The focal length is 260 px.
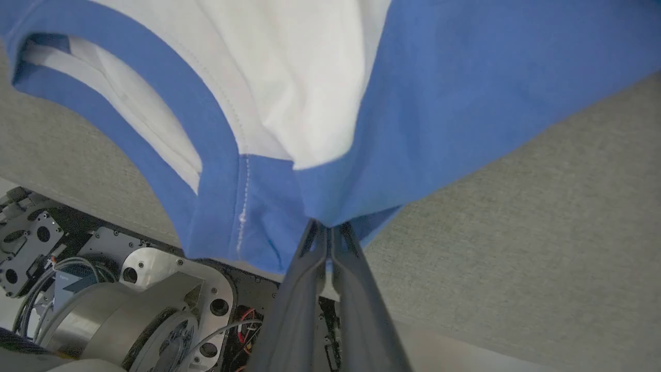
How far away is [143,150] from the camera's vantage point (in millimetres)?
125

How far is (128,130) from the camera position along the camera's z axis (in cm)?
12.3

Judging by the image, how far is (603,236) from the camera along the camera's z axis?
0.12 meters

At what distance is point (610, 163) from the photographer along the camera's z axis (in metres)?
0.11

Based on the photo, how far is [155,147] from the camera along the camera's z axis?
0.402 feet

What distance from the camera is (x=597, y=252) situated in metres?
0.12

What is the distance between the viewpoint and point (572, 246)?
4.61 inches
